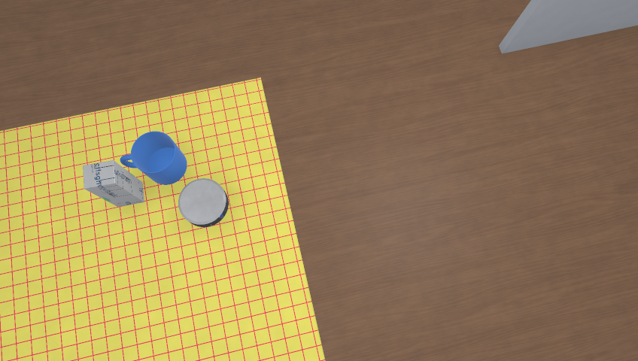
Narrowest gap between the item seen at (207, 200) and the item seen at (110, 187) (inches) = 2.8
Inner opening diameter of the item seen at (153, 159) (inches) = 2.9
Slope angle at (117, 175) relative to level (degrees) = 89
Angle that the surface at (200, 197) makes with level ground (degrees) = 0
